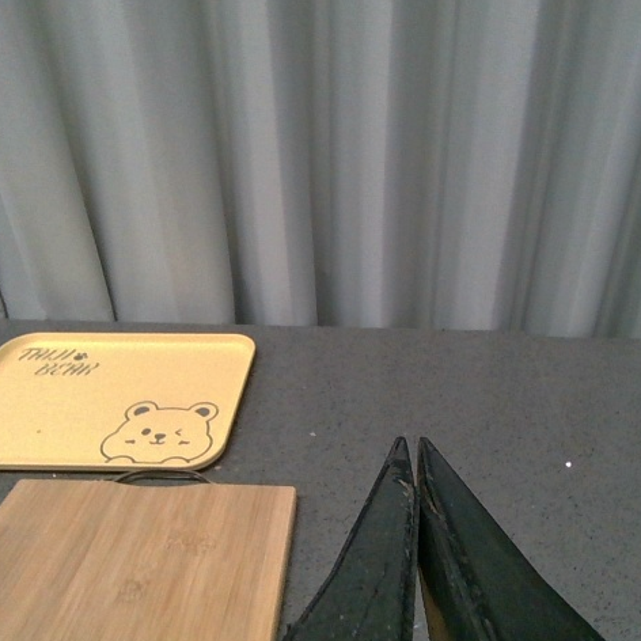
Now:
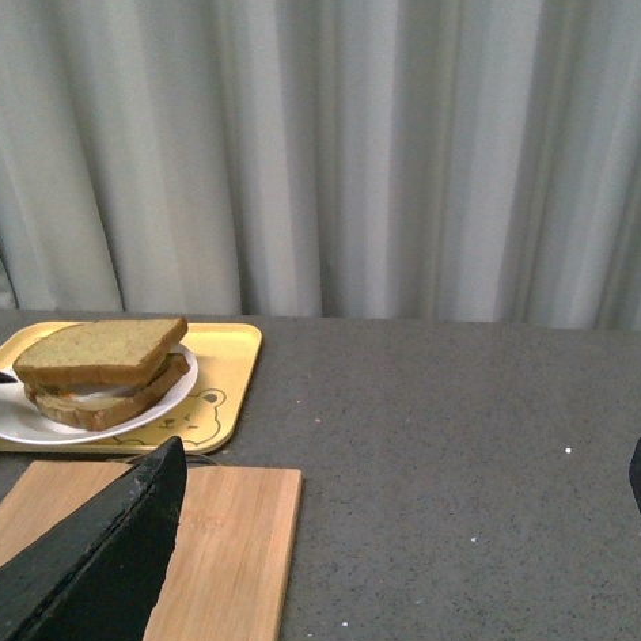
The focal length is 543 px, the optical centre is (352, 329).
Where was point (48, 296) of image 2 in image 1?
[37, 305]
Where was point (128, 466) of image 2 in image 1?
[117, 484]
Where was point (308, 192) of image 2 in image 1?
[303, 199]
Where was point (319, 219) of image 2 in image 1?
[314, 226]
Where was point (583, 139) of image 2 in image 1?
[581, 145]
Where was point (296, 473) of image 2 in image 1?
[290, 490]
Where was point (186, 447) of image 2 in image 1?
[177, 464]
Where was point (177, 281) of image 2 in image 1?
[169, 290]
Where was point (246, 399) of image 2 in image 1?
[239, 413]
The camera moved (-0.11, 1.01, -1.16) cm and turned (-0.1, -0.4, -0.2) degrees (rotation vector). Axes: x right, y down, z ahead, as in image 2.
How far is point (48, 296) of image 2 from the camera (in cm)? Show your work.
In image 1: (37, 305)
Lens distortion: small
Corrected for the turn = (37, 305) rotated by (0.1, 0.4, 0.2) degrees = (42, 303)
Disparity in y = 303 - 296 = 7 px, too small to triangulate
Estimated depth: about 74.0 cm
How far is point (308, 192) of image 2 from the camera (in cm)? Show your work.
In image 1: (303, 199)
Lens distortion: small
Corrected for the turn = (303, 199) rotated by (0.1, 0.4, 0.2) degrees = (307, 198)
Disparity in y = 198 - 192 = 6 px, too small to triangulate
Estimated depth: about 66.6 cm
